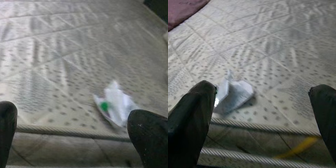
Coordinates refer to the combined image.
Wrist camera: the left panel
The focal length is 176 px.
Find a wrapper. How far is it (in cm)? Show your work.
Location: (114, 105)
Opposite edges: (103, 116), (127, 94)
Size in the image = √((127 - 103)² + (116 - 94)²) = 33 px
Physical size ≈ 5.8 cm
Distance from the camera = focal length × physical size / size in the image = 176 × 5.8 / 33 = 30.9 cm
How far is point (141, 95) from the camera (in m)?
0.427
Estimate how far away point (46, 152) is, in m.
0.273
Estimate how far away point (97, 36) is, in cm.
60.1
